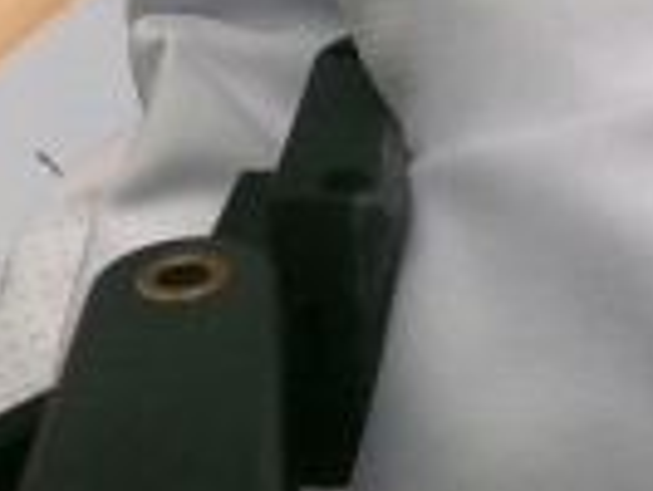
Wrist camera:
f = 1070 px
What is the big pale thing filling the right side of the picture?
It is a white or light grey cloth with folds in it.
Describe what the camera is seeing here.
Dark gripper parts reach in from the bottom of the picture and press against a pale, wrinkled cloth. The cloth fills most of the right side and continues across the top. At the left edge there is a light speckled surface, and a bit of tan shows in the upper corner.
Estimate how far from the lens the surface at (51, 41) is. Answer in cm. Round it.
40
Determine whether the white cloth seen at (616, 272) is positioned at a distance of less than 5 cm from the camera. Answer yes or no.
no
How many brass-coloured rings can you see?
Just one.
